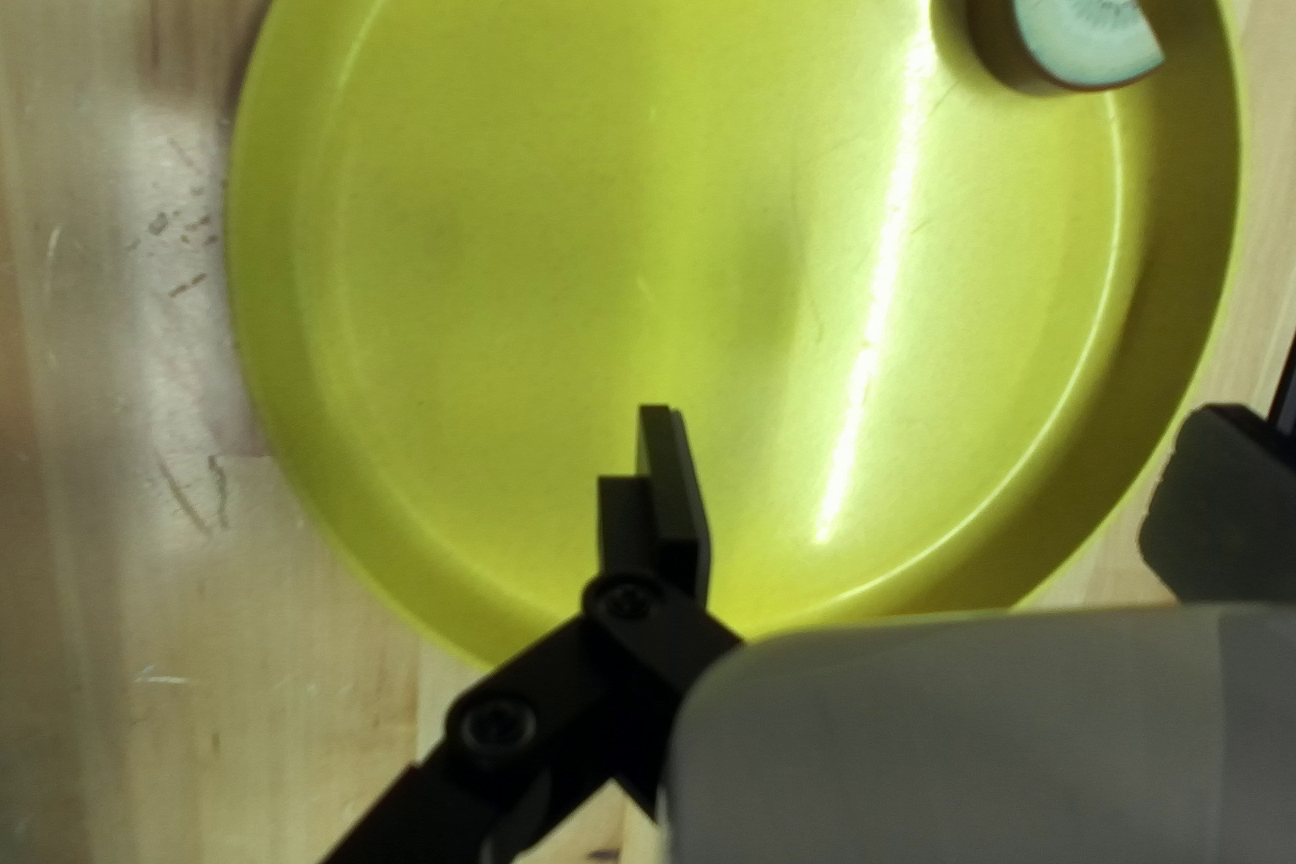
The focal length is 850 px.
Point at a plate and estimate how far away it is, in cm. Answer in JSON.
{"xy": [492, 242], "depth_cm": 22.3}
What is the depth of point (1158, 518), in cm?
14.7
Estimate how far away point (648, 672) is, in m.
0.093
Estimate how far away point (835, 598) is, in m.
0.264
